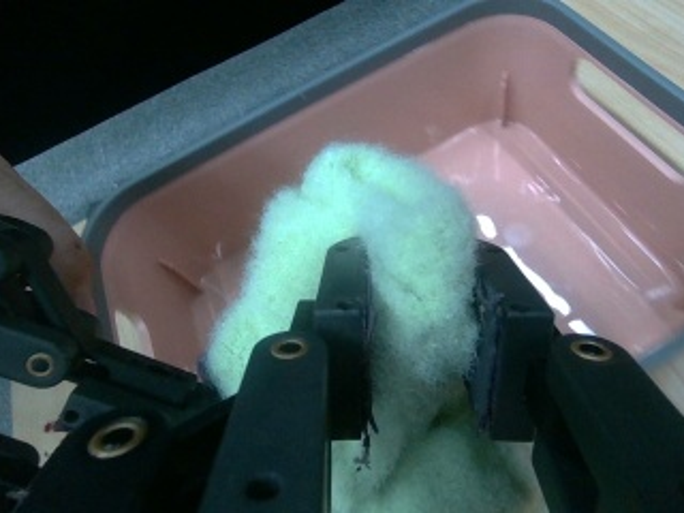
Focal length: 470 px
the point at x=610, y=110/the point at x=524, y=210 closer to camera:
the point at x=610, y=110
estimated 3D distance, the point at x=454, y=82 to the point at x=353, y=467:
9.5 inches
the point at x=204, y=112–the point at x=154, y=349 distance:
41.2 inches
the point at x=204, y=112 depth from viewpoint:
46.2 inches
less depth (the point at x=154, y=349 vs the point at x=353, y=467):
the point at x=353, y=467
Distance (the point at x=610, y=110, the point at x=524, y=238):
3.1 inches
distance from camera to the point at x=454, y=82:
10.6 inches
